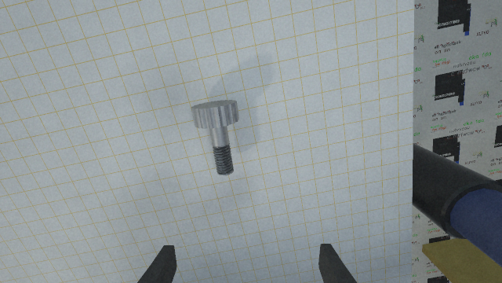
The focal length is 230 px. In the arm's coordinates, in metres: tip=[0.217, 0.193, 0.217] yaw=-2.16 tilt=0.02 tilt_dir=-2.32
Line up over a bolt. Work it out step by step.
Bolt: pixel (218, 134)
Spot straight below the gripper: (246, 149)
Error right in the picture ≈ -0.029 m
Error up in the picture ≈ 0.029 m
Picture right, in the arm's axes = (cos(yaw), sin(yaw)) = (cos(-2.16), sin(-2.16)) = (-0.556, -0.831)
Picture up, in the arm's axes = (-sin(yaw), cos(yaw)) = (0.831, -0.556)
Move = error right × picture right + error up × picture up = -0.029 × (-0.556, -0.831) + 0.029 × (0.831, -0.556) = (0.040, 0.008) m
Goal = tip + move = (0.217, 0.193) + (0.040, 0.008) = (0.257, 0.201) m
Distance to move = √(0.040² + 0.008²) = 0.041 m
Lined up already (within 0.02 m)? 0.041 ≥ 0.02, so no
